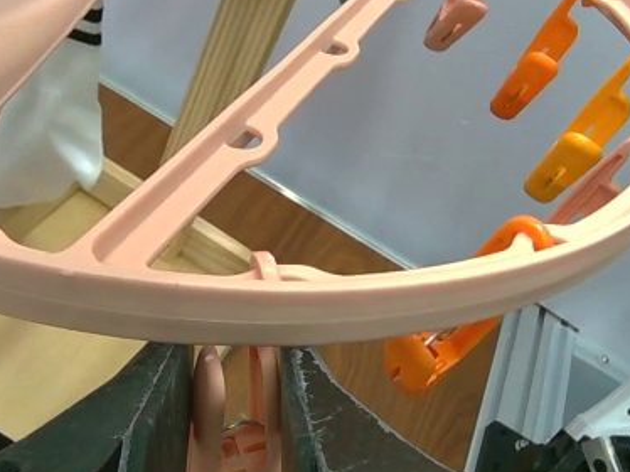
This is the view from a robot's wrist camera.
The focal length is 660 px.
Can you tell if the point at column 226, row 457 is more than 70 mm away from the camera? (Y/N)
Y.
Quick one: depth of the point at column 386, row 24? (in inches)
27 in.
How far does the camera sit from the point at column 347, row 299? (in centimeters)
13 cm.
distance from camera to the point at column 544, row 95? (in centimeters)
66 cm.
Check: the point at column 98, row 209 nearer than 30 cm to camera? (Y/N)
N.
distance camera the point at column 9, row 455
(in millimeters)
74 mm.
